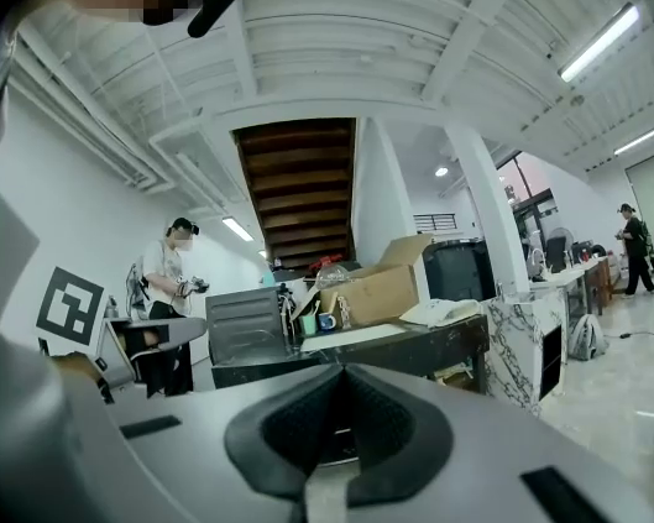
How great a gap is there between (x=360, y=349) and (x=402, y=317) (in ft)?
1.26

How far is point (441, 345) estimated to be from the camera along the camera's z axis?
0.53 metres

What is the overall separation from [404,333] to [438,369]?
0.17m

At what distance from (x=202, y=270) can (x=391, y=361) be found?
3322 millimetres

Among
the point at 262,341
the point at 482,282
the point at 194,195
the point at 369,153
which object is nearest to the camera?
the point at 262,341

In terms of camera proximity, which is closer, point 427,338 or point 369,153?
point 427,338

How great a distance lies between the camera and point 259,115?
4.566ft

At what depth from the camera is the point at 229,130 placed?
146.8 centimetres

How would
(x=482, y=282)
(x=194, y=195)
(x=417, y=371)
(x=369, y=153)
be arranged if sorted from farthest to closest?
1. (x=194, y=195)
2. (x=369, y=153)
3. (x=482, y=282)
4. (x=417, y=371)

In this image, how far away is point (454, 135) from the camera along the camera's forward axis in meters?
1.49

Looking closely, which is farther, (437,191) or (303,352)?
(437,191)

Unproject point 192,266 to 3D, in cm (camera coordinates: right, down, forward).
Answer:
(-212.2, 5.9, 262.8)

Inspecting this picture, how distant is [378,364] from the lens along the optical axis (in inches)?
20.28

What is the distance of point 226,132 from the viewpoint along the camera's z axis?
149.0cm

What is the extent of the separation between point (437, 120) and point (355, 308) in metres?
2.09

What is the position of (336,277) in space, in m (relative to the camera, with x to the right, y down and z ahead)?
(0.063, 0.104, 1.193)

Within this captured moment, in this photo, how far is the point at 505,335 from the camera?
0.77 metres

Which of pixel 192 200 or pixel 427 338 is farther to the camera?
pixel 192 200

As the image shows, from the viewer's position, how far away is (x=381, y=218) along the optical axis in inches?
71.65

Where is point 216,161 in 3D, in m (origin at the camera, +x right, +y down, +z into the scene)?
(-1.329, -1.197, 1.951)

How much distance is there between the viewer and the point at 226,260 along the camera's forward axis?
12.566 ft

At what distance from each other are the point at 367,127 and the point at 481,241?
5.476 feet

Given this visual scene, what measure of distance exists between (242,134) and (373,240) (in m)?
1.87
